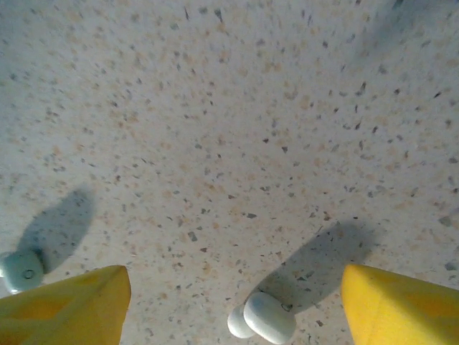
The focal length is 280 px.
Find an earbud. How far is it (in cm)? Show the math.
Pixel: (263, 316)
Edges: (232, 311), (295, 323)
Apparent span = √((295 - 232)² + (323 - 311)²) = 64 px
Real span ≈ 2.7 cm
Distance from the camera = focal length · real span / apparent span = 280 · 2.7 / 64 = 11.8 cm
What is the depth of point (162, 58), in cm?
12.5
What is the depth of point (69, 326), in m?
0.06
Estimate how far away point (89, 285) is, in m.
0.07
